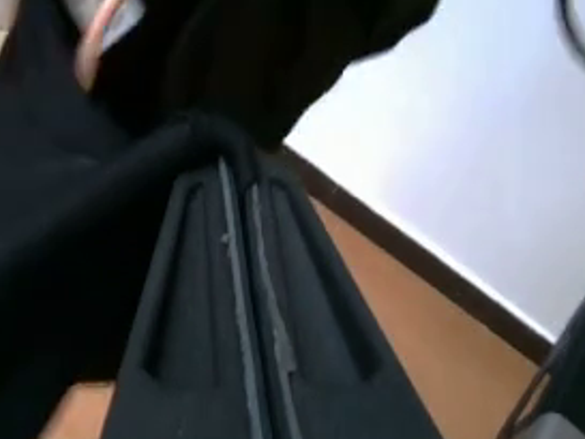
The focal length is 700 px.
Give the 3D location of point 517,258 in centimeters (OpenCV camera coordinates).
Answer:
(48.0, 8.4, 161.3)

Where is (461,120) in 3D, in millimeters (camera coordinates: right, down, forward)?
(326, -196, 1441)

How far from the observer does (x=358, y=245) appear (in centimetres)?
172.7

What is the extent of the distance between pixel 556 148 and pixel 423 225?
37.4cm

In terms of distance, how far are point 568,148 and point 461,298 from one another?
508 millimetres

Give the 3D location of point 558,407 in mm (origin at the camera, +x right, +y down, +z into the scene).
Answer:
(185, 134, 529)

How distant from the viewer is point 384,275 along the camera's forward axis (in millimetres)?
1724

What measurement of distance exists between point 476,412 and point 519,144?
627mm

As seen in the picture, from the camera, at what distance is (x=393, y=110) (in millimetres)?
1497

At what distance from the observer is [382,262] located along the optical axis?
5.703 ft

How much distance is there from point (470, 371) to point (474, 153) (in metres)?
0.541

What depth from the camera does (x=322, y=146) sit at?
1.653 metres

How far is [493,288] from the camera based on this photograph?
1705 millimetres

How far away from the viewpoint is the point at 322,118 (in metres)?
1.591

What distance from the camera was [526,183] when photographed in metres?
1.473

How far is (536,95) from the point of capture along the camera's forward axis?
133.8 cm

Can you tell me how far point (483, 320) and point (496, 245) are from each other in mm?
242
